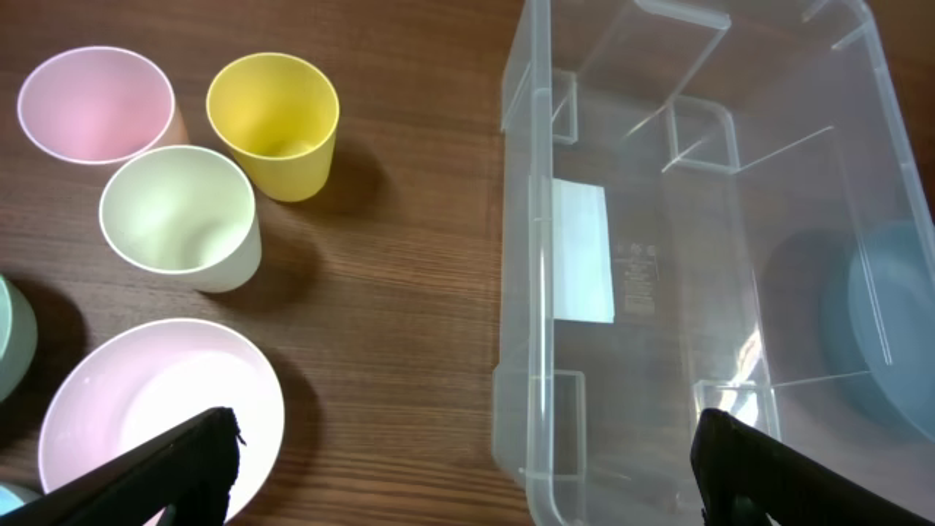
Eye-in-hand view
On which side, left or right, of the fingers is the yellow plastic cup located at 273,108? Easy: left.
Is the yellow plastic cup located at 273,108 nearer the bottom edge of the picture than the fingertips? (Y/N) N.
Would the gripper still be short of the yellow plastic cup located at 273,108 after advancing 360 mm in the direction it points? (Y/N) N.
